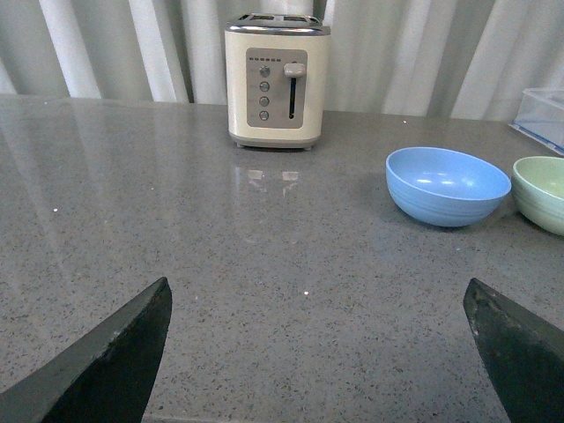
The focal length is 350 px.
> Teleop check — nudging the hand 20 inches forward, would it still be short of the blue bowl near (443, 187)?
no
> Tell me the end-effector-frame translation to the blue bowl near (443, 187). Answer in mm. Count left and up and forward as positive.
-208, -130, 346
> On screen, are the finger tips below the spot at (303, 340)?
no
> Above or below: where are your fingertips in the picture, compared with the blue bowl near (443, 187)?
below
